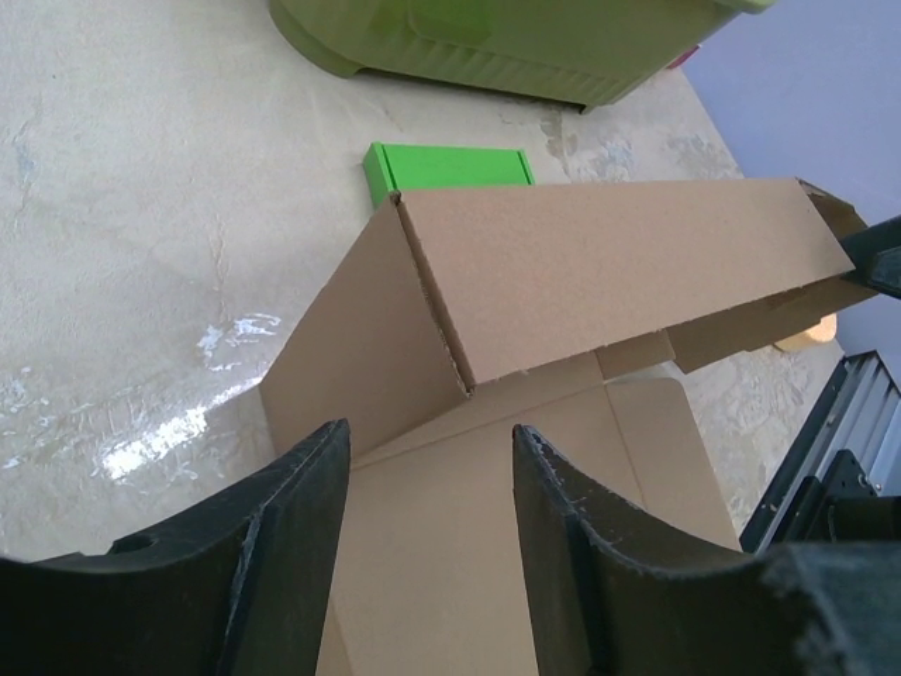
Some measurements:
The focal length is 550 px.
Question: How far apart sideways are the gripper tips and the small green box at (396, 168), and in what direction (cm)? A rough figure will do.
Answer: Left by 3 centimetres.

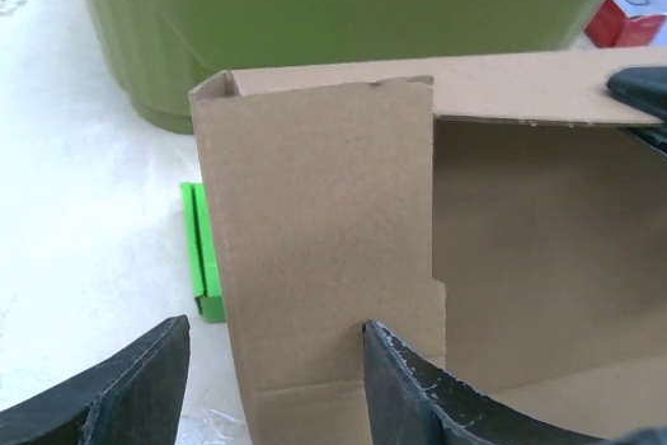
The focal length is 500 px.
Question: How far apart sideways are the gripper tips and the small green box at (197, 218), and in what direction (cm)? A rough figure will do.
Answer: Left by 5 centimetres.

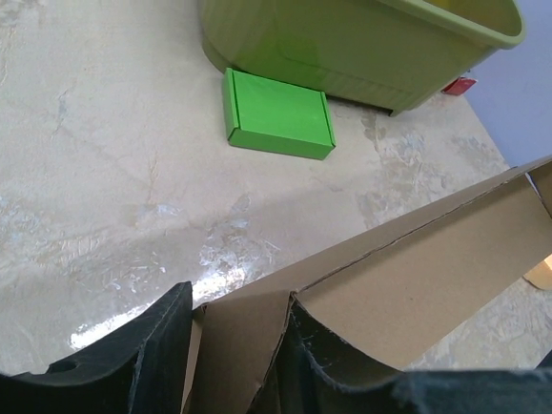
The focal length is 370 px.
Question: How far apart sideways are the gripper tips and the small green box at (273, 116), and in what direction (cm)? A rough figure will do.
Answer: Right by 3 centimetres.

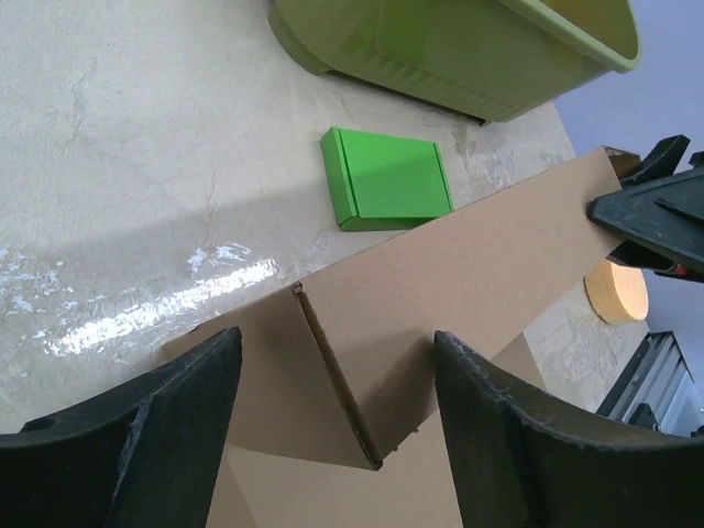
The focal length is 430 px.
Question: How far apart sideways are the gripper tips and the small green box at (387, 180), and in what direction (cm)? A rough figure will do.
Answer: Right by 4 centimetres.

